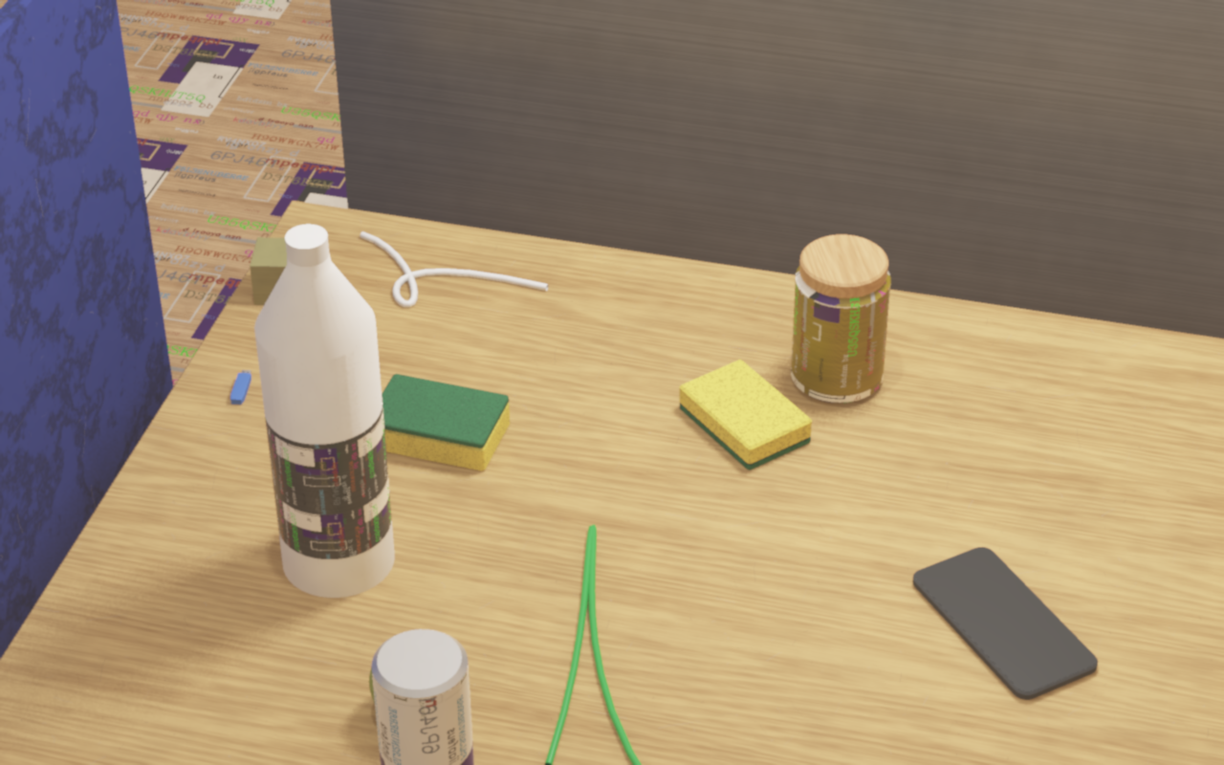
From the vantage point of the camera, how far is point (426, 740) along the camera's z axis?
1.725m

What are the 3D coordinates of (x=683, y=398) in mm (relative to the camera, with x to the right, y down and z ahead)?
(60, 13, 2110)

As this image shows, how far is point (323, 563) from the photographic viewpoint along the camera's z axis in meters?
1.924

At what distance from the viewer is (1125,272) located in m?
2.374

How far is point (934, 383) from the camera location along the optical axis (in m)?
2.148

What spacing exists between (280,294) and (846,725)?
1.695 ft

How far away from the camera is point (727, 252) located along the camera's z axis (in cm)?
248.0

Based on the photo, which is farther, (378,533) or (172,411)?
(172,411)

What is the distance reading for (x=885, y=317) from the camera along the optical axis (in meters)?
2.093

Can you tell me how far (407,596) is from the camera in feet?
6.388

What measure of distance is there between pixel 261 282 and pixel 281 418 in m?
0.402

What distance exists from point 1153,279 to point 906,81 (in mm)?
307

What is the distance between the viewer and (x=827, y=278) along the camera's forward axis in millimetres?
2054

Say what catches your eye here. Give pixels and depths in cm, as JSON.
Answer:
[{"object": "sponge", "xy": [443, 421], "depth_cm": 206.4}]

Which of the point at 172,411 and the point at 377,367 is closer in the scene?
the point at 377,367

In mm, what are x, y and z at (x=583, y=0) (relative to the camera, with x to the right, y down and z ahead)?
(-26, -356, 2344)

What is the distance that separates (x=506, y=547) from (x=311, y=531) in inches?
6.63

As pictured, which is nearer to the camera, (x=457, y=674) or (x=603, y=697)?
(x=457, y=674)
